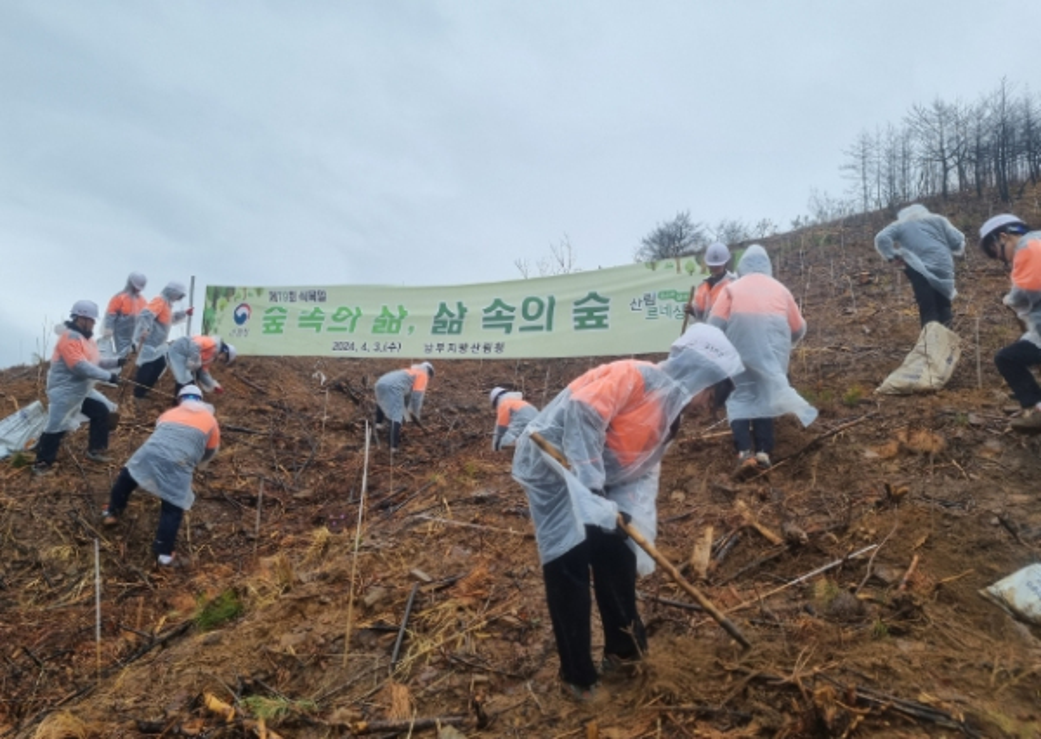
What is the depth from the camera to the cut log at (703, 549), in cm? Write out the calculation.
Edge pixels: (709, 525), (697, 578)
True size parallel to the image plane ≈ 28.3 cm
Apparent size = sqrt((709 - 697)^2 + (578 - 525)^2) = 54 px
Focal length ≈ 740 px
Distance = focal length * true size / apparent size = 740 * 28.3 / 54 = 387.8 cm
